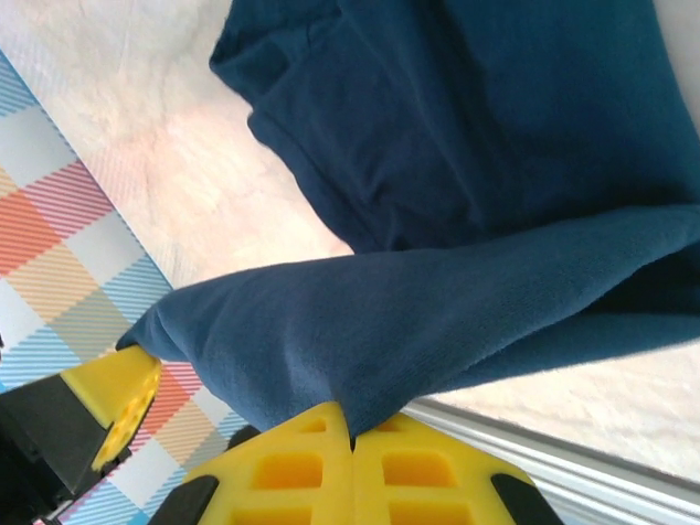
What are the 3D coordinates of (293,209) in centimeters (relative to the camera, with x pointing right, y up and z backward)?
(-4.7, 4.4, -35.9)

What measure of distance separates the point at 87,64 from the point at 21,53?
15.3 cm

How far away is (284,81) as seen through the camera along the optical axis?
259 mm

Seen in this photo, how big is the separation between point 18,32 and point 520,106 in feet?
1.799

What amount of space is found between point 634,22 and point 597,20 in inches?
0.44

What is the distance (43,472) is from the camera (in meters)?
0.209

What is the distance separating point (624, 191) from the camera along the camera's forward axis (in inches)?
6.93

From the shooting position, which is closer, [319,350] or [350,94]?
[319,350]

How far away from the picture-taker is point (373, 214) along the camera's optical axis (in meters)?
0.285

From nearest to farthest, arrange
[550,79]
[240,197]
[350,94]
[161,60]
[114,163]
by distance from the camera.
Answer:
[550,79]
[350,94]
[161,60]
[240,197]
[114,163]

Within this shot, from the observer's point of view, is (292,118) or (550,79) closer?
(550,79)

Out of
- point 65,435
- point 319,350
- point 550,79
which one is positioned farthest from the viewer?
point 65,435

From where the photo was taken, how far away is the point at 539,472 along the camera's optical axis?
38.4 cm

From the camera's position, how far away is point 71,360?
64.3 cm

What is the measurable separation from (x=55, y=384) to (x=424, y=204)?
211 millimetres

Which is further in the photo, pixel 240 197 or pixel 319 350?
pixel 240 197

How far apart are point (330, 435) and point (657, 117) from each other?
0.164 m

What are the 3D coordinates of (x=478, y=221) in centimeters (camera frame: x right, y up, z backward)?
(6.8, 2.2, -23.1)

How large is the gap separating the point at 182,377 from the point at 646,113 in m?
0.782

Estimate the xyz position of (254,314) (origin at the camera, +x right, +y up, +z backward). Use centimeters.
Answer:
(-3.3, -1.8, -14.9)

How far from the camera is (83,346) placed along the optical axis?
0.653m

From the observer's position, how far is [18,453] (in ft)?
0.673

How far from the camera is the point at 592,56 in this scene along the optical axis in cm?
15.8
